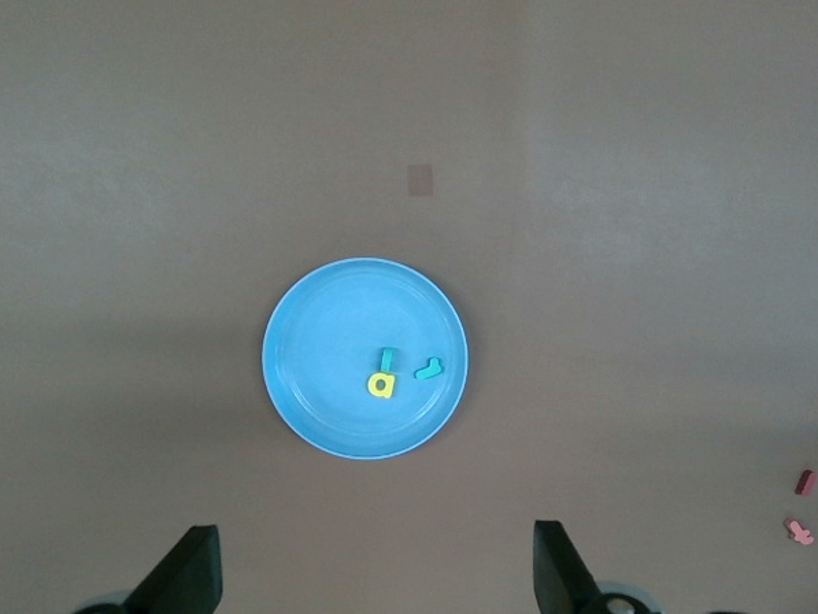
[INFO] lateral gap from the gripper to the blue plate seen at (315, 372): left 0.088 metres
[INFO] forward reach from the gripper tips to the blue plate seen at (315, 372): 0.367 metres
